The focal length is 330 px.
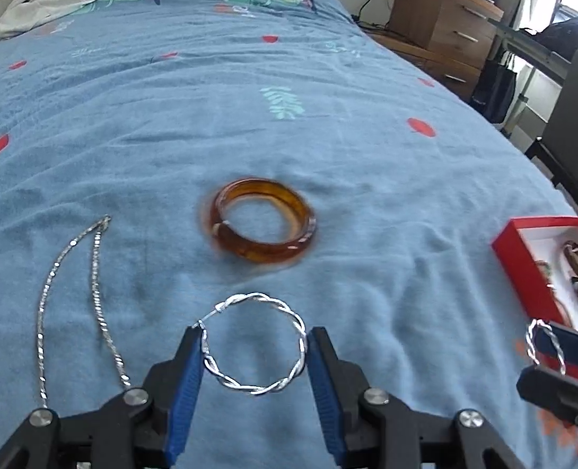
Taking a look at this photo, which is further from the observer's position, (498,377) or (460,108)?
(460,108)

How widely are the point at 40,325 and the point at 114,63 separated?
16.82 inches

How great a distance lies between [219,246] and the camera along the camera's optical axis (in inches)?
8.45

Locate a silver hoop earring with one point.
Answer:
(252, 350)

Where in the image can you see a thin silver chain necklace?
(95,282)

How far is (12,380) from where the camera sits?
0.401 ft

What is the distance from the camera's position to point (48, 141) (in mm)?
255

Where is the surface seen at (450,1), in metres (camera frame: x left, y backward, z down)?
(-0.837, -1.166, -1.159)

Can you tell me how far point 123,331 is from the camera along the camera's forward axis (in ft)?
0.531

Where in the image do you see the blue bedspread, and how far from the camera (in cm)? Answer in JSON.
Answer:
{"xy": [154, 115], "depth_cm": 31.2}

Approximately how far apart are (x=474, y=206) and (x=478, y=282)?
0.113 metres

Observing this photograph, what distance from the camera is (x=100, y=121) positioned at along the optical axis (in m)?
0.290

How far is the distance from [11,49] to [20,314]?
2.880ft

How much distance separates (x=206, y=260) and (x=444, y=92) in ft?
2.224

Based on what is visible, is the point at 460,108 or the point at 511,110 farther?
the point at 511,110

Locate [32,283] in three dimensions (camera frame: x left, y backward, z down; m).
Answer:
(0.168, -0.164, 0.030)

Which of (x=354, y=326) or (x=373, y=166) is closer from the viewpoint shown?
(x=354, y=326)

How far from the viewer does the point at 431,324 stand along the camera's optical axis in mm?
201

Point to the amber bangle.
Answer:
[261,228]

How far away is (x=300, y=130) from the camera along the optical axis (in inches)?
13.35

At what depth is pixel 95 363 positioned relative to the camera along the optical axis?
0.146 meters
